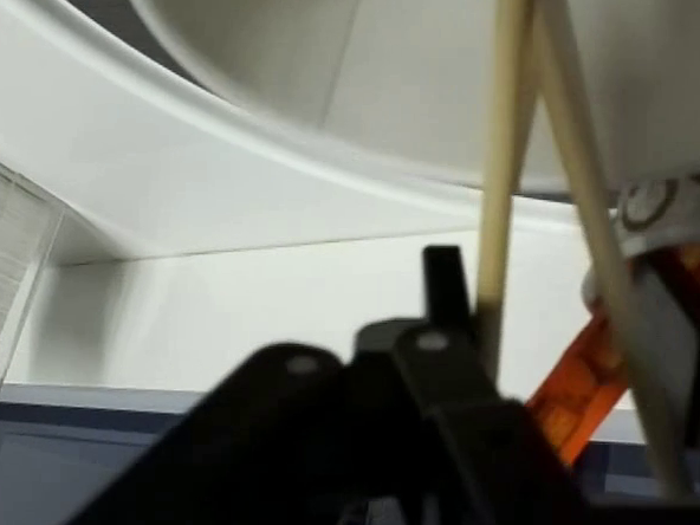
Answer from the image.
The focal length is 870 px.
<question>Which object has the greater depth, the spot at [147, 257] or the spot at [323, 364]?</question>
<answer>spot at [147, 257]</answer>
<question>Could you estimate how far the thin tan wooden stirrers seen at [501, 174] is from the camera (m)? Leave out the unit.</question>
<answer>0.139</answer>
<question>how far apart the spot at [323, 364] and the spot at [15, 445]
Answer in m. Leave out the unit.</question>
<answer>1.302</answer>
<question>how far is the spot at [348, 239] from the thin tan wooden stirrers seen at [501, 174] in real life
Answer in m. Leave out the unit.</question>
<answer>0.436</answer>
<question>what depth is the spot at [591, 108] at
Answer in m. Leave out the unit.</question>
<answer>0.139</answer>
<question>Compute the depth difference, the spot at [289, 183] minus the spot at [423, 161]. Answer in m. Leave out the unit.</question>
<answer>0.356</answer>
